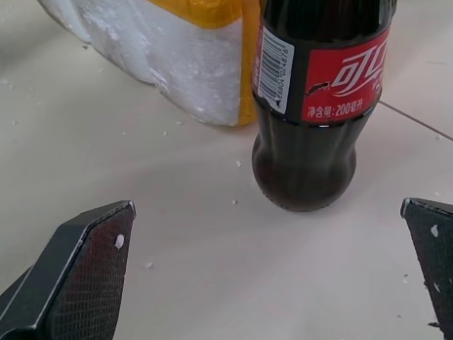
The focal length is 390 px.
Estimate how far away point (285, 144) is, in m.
0.170
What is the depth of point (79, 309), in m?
0.068
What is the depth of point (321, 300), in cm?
18.6
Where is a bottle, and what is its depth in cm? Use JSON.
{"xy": [327, 7], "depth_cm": 11.8}
